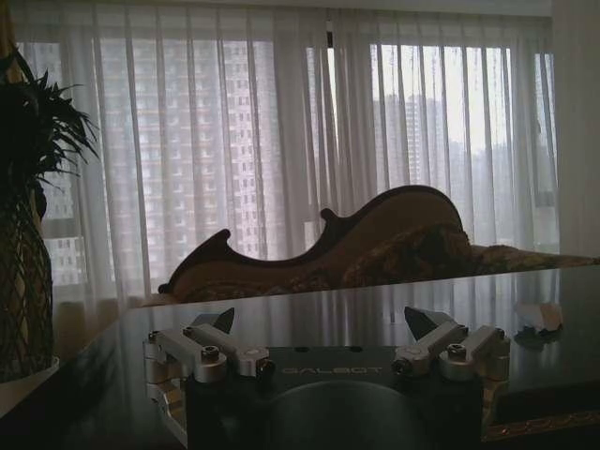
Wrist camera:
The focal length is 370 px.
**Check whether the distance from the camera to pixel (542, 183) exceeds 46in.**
Yes

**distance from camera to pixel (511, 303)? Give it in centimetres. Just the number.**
55.8

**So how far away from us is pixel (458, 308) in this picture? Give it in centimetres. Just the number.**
54.5

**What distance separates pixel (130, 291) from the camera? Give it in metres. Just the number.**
2.375

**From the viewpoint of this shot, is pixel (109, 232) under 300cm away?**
Yes

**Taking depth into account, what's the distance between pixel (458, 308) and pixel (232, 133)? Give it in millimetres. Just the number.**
2166

